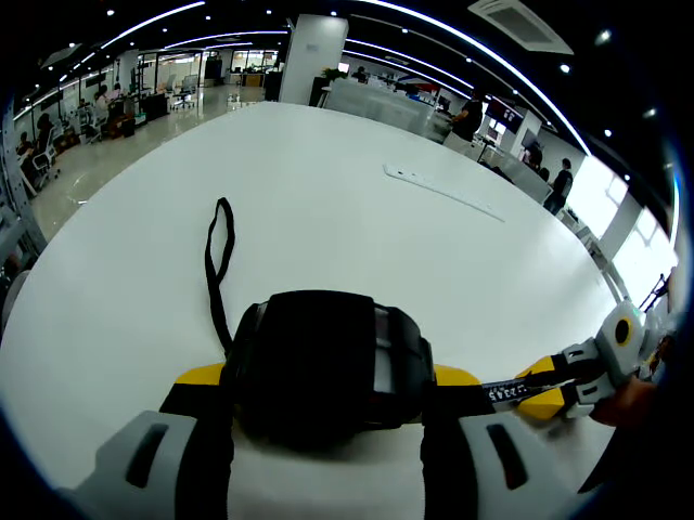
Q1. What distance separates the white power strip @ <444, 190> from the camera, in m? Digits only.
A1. 0.404

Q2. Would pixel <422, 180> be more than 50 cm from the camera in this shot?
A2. No.

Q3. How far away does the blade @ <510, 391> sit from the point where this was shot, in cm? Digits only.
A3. 13.1

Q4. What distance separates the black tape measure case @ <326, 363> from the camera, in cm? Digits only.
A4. 6.1

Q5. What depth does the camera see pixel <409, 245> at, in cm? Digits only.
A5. 24.3

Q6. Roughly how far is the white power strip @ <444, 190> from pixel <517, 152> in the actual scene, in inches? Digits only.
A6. 176.6

